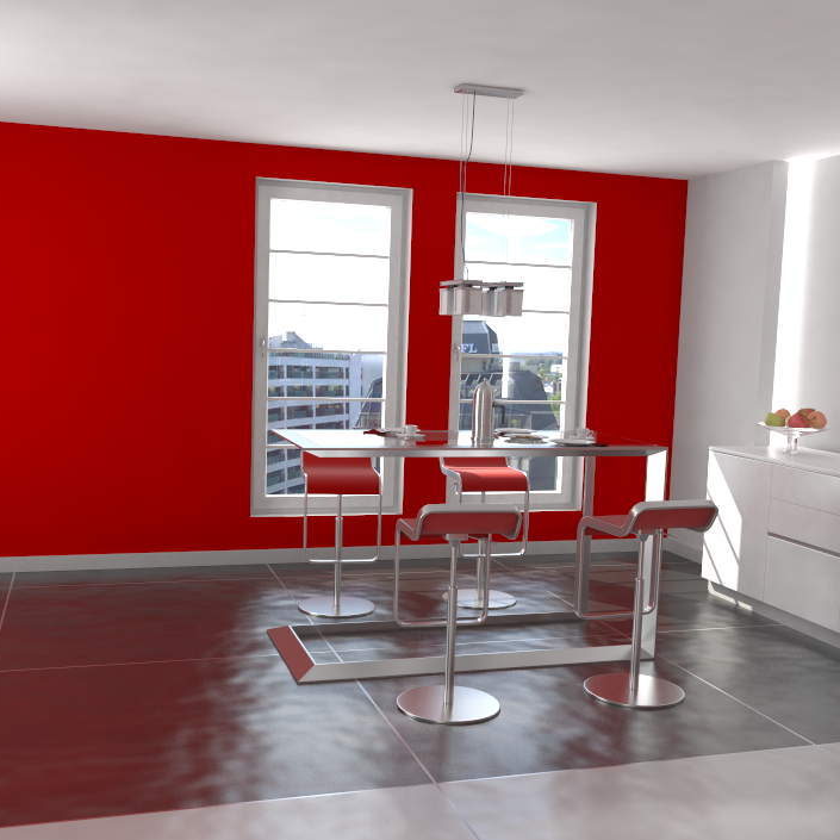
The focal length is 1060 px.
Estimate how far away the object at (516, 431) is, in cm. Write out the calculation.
Endpoints: (494, 431), (538, 431)
True span ≈ 22.1 cm
Span in the image = 538 - 494 = 44 px
Depth = focal length × true span / span in the image = 1060 × 22.1 / 44 = 532.4 cm
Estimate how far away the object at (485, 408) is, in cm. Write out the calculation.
Endpoints: (485, 379), (482, 444)
True span ≈ 30.4 cm
Span in the image = √((485 - 482)² + (444 - 379)²) = 65 px
Depth = focal length × true span / span in the image = 1060 × 30.4 / 65 = 495.8 cm
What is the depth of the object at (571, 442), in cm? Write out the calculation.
Endpoints: (551, 442), (596, 442)
True span ≈ 20.7 cm
Span in the image = 596 - 551 = 45 px
Depth = focal length × true span / span in the image = 1060 × 20.7 / 45 = 487.6 cm
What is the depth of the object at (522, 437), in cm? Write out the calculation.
Endpoints: (502, 436), (547, 435)
True span ≈ 21.4 cm
Span in the image = √((547 - 502)² + (436 - 435)²) = 45 px
Depth = focal length × true span / span in the image = 1060 × 21.4 / 45 = 504.1 cm
